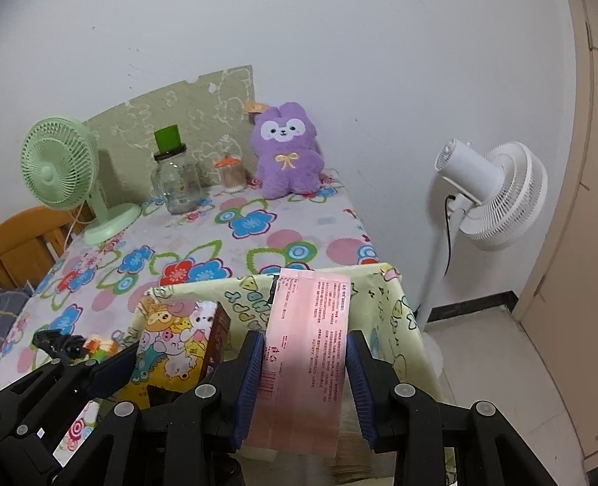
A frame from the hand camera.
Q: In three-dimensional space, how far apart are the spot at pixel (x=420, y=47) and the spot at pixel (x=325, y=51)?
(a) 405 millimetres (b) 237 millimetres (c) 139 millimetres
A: b
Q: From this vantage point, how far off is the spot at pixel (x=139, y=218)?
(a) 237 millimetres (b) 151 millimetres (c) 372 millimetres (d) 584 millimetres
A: d
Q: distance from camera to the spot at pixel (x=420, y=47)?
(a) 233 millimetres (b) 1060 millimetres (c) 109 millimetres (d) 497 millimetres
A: d
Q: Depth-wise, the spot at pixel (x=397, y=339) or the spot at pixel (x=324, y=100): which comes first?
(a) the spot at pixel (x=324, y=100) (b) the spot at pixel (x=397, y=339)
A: b
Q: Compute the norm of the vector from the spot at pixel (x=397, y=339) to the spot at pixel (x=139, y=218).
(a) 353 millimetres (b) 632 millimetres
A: b
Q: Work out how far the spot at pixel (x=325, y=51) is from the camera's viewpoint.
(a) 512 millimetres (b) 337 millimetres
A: a
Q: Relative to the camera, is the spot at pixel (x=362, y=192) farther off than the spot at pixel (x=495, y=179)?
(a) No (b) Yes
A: b
